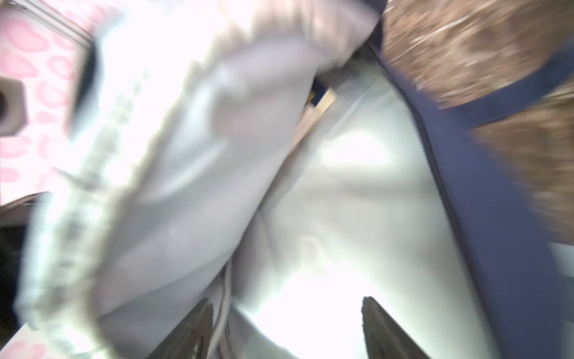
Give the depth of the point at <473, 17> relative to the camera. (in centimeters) Approximately 19.8cm.
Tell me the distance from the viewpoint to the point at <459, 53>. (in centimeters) Approximately 19.6cm.
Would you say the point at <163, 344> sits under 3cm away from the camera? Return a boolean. False
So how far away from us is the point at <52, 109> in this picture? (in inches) Approximately 21.1in.
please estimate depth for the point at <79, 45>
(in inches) Approximately 22.6in.
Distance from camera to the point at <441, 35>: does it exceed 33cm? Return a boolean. False
